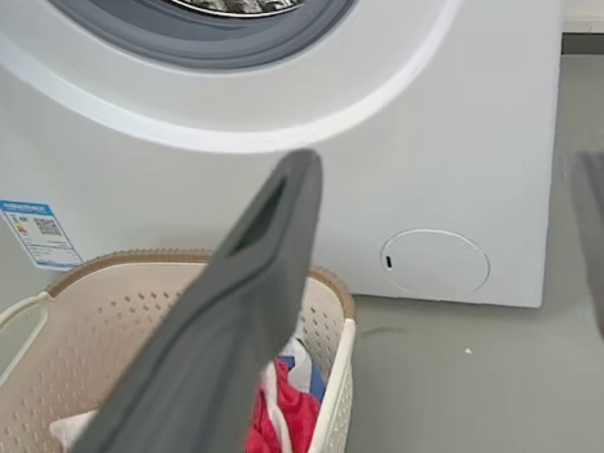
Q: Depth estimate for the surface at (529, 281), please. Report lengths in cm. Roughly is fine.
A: 65 centimeters
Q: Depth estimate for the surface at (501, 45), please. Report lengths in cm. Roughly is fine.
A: 46 centimeters
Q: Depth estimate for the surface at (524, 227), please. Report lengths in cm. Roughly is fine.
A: 59 centimeters
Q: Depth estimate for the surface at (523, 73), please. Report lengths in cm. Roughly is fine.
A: 47 centimeters
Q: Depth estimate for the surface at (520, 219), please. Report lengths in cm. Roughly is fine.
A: 59 centimeters
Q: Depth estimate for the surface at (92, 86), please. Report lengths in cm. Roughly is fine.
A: 64 centimeters
